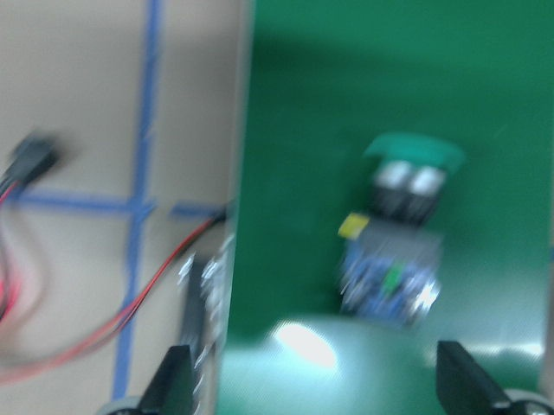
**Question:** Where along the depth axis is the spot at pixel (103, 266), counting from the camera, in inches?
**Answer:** 10.2 inches.

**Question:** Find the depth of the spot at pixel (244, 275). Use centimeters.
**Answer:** 18.6 centimeters.

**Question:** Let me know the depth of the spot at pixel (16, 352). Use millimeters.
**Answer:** 257 millimeters.

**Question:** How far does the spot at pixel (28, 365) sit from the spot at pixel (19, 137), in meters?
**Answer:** 0.147 meters.

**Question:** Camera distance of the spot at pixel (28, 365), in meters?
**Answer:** 0.257 meters.

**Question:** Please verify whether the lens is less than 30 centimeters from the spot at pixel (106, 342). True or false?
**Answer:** True.

